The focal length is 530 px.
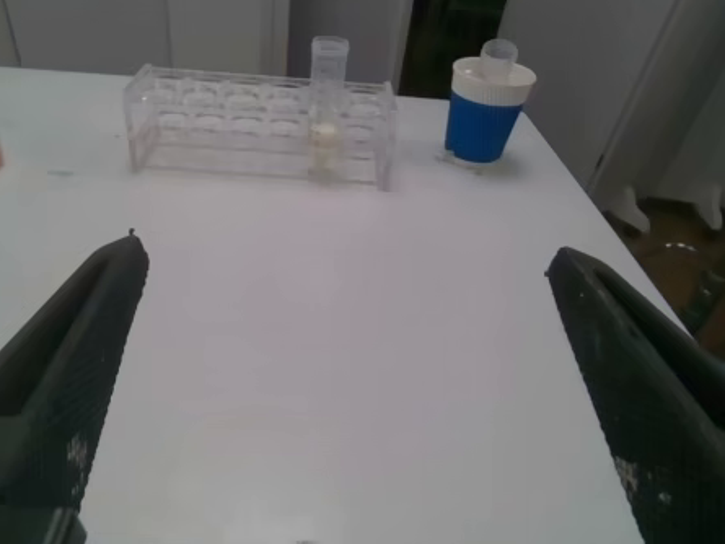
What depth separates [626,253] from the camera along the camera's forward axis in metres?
0.462

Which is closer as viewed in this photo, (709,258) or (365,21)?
(365,21)

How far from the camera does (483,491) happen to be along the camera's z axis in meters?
0.275

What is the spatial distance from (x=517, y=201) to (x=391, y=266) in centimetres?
17.0

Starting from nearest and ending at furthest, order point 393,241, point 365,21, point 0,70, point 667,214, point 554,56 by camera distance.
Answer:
point 393,241
point 0,70
point 365,21
point 554,56
point 667,214

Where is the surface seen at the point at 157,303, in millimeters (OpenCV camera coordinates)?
(-138, 21, 341)

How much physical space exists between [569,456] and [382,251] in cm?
19.5

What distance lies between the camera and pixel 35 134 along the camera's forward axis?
0.502m

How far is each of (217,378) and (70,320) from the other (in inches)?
8.88

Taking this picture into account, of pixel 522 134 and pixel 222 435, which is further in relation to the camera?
pixel 522 134

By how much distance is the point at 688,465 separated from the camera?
0.080 metres

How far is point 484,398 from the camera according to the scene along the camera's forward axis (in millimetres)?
320

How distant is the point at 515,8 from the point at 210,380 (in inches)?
58.02

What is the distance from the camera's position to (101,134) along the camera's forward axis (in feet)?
1.702

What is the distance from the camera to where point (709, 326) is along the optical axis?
149.2cm

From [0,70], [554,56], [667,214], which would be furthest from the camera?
[667,214]

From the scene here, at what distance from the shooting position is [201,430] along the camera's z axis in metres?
0.275

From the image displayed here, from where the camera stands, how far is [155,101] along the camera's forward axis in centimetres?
46.8

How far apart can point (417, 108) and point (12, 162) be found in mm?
455

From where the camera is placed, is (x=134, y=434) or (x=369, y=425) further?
(x=369, y=425)

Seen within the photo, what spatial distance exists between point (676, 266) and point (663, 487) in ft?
6.166

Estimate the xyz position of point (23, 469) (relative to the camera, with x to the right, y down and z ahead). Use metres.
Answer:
(-0.044, 0.026, 0.063)

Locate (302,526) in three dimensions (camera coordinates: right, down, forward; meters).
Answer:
(-0.029, 0.121, 0.245)
